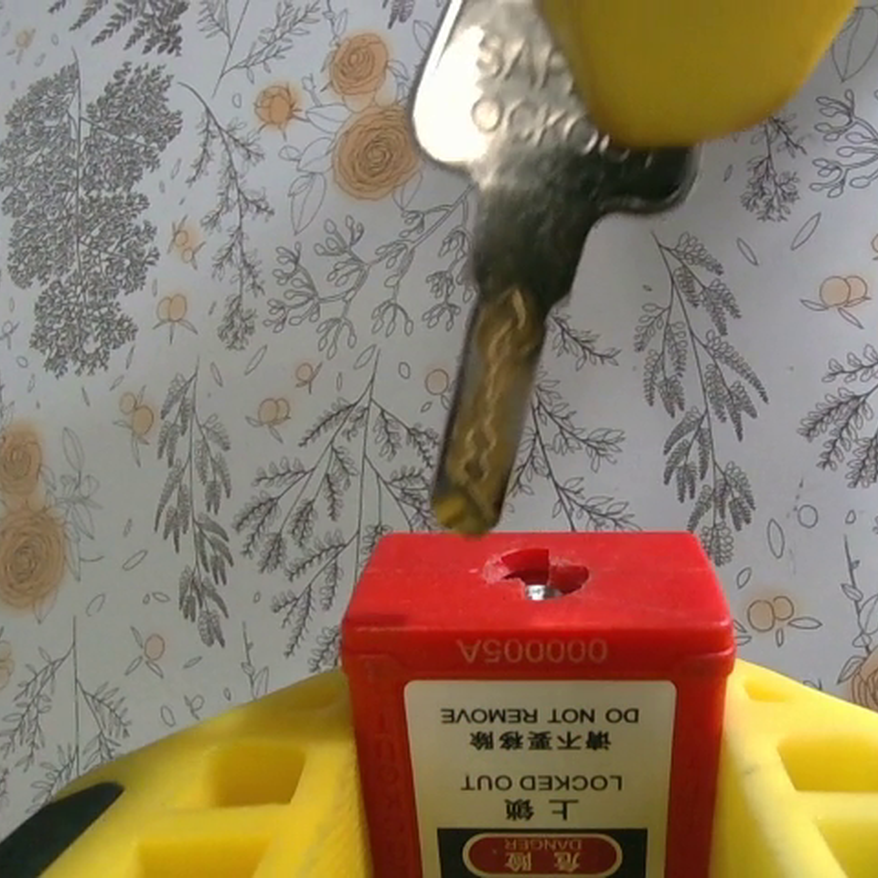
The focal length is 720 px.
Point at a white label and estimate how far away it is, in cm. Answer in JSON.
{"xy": [538, 776], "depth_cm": 7.2}
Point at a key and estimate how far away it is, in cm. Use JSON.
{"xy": [498, 114], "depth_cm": 5.6}
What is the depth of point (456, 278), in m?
0.255
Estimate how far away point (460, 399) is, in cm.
6.3
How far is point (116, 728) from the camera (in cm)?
26.7
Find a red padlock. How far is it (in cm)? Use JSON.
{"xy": [538, 675], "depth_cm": 6.8}
